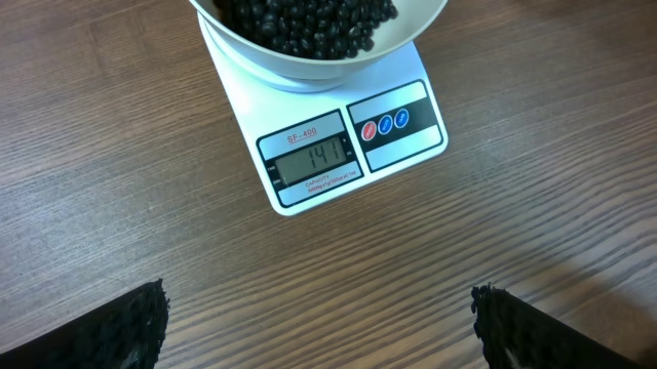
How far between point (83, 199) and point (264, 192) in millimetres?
131

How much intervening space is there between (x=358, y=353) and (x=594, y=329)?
0.220 meters

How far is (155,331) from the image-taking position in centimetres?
8.8

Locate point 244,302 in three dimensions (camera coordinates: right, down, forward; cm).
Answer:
(-6.5, 9.0, 25.4)

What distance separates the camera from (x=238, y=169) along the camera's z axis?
0.853 feet

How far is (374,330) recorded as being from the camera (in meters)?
0.268

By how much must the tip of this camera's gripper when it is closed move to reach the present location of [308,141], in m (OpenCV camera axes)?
(-0.015, -0.066, 0.154)

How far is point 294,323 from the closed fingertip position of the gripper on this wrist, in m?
0.181

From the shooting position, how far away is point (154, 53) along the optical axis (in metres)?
0.256

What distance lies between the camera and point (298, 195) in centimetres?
24.9

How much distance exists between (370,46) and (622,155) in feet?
0.900

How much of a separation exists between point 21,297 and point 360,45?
0.970 feet

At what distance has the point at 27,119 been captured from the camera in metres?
0.239

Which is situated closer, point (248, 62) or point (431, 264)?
point (248, 62)

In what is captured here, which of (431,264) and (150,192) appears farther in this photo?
(431,264)

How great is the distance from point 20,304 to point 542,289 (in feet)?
1.346

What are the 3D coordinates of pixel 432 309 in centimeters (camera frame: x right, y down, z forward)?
(8.6, 10.3, 27.7)

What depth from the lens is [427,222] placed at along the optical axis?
11.06 inches

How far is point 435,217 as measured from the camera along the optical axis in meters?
0.282

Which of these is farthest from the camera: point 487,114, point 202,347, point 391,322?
point 487,114

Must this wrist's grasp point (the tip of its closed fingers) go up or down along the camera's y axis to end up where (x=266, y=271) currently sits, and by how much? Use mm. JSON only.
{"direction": "down", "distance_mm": 33}

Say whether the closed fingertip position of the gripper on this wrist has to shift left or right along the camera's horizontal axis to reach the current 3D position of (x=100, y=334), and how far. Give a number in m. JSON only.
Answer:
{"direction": "left", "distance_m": 0.045}

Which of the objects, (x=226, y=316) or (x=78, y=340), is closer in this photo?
(x=78, y=340)

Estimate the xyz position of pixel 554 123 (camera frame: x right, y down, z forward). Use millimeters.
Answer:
(209, -58, 306)

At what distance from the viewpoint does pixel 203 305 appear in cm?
24.9

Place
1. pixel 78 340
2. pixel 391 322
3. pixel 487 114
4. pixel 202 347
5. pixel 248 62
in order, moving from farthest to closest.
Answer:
pixel 487 114
pixel 391 322
pixel 202 347
pixel 248 62
pixel 78 340

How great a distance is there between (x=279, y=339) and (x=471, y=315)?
0.162m
